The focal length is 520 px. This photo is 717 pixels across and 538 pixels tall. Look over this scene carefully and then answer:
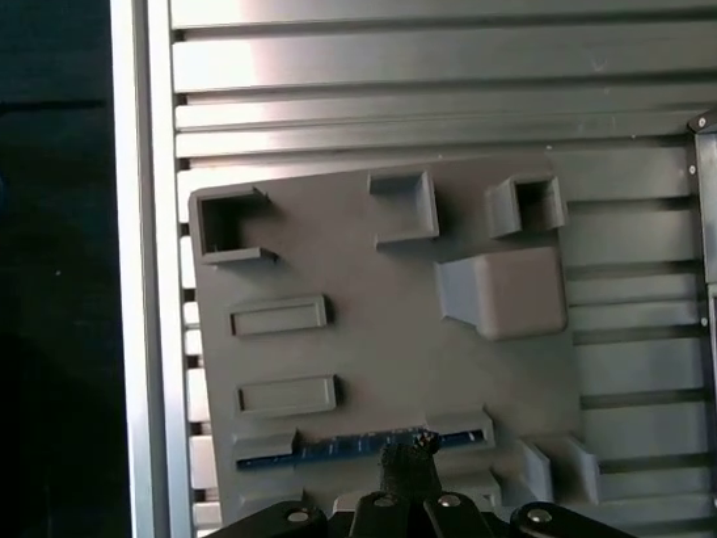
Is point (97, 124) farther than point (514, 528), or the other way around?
point (97, 124)

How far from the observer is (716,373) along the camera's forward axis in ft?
0.979

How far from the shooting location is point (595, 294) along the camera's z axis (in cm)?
31.4

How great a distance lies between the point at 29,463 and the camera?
1.117 meters

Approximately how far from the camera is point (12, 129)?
1.143m

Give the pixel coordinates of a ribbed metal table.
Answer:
(417, 71)

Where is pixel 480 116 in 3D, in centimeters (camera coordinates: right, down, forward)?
(7.5, -9.4, 31.6)

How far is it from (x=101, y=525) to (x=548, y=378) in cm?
115.1

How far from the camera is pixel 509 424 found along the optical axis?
0.306 m

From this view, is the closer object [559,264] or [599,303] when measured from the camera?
[559,264]

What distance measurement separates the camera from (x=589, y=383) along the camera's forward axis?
31.2 cm

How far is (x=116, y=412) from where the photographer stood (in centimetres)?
111.8

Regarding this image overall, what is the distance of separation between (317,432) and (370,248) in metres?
0.112

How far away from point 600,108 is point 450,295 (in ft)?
0.514

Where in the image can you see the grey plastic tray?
[391,347]

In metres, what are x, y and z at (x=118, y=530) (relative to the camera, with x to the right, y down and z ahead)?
(-0.510, 0.557, 1.119)

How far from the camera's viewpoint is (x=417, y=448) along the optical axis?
16.3 centimetres

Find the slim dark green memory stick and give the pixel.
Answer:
(329,445)
